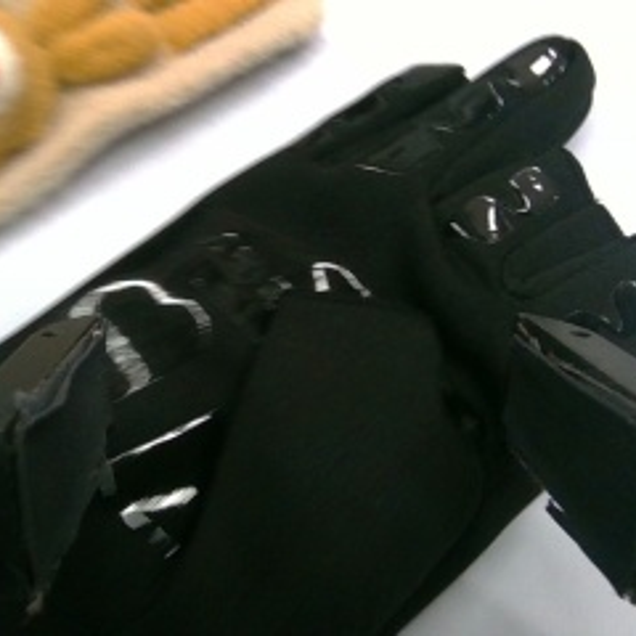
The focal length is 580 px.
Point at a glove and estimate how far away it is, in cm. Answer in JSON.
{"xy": [361, 398], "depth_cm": 9.7}
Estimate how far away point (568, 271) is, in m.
0.111
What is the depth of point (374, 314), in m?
0.107
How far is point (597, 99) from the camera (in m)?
0.169
